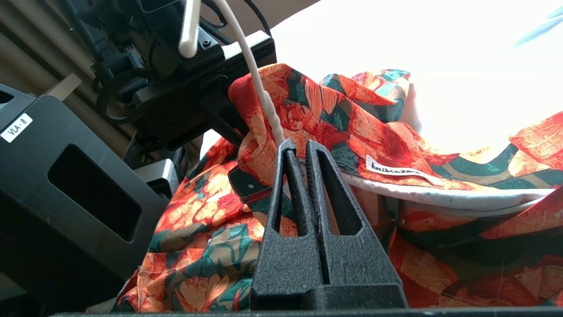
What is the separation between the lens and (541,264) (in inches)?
7.41

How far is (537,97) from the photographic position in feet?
0.888

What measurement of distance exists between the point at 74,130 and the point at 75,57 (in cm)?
123.5

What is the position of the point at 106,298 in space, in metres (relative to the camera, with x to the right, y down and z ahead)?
(-0.220, 0.172, 0.351)

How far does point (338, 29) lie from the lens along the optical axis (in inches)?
22.84

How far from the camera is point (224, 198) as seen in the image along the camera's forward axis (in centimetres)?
38.4

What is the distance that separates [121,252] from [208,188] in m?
0.140

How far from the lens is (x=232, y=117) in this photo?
20.6 centimetres

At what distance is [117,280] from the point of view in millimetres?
346

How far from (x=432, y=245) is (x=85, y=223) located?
0.359m

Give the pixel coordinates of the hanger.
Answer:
(264, 99)

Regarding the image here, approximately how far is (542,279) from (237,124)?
0.750 feet

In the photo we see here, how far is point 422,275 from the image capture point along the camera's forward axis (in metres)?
0.215

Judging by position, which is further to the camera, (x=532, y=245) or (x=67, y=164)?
(x=67, y=164)

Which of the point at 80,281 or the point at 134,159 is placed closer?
the point at 80,281

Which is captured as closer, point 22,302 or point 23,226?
point 23,226

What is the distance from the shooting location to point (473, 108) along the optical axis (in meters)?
0.295

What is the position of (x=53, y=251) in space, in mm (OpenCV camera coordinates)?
(-245, 97, 300)
